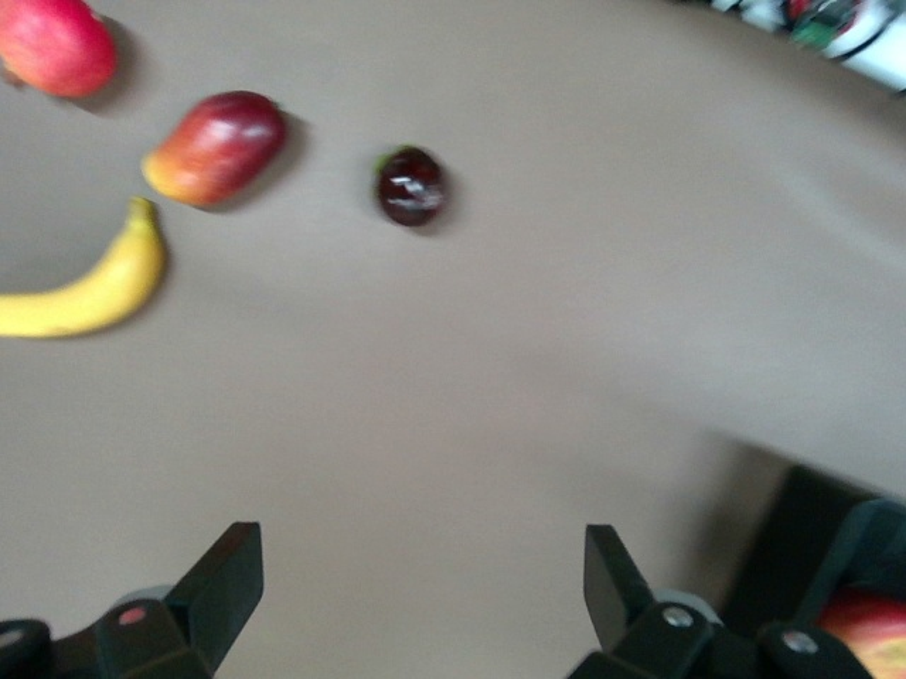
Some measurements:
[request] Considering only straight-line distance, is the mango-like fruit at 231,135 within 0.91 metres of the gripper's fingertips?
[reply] yes
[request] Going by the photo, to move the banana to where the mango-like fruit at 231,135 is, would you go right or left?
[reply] right
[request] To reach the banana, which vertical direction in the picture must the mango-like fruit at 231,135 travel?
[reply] down
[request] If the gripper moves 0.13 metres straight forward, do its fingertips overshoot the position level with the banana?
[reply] no
